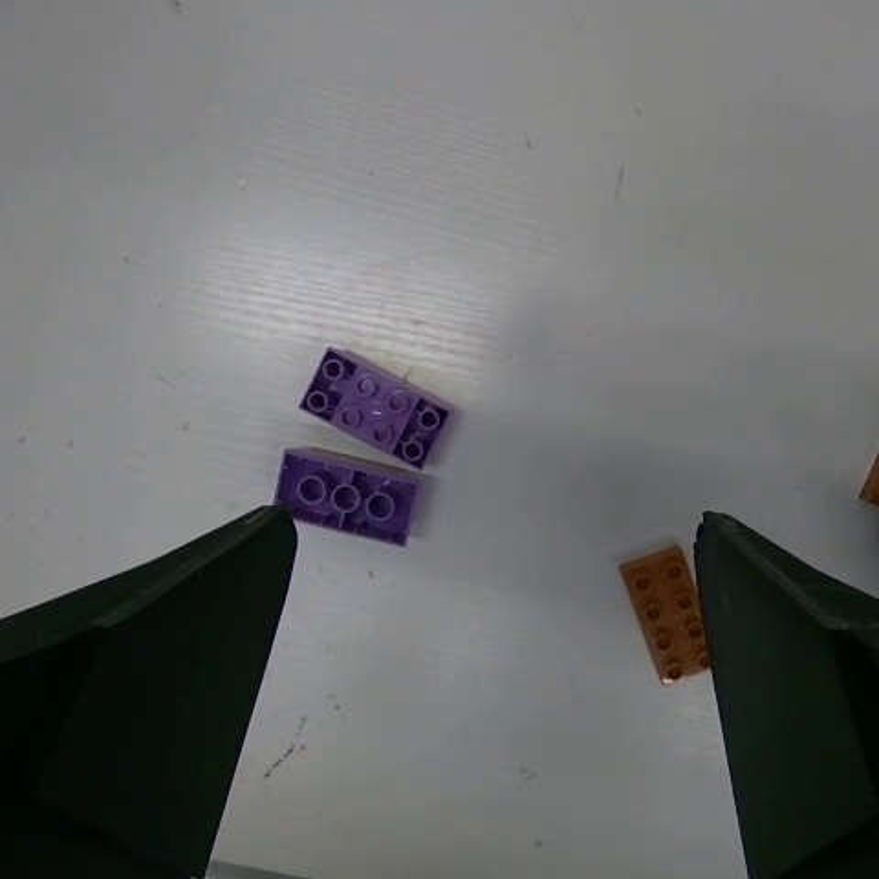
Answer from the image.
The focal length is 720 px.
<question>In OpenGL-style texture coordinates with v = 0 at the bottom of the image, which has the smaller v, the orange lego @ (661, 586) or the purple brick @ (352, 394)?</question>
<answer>The orange lego.</answer>
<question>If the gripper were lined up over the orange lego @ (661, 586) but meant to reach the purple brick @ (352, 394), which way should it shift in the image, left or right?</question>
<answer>Left.</answer>
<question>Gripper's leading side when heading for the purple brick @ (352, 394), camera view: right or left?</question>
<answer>Left.</answer>
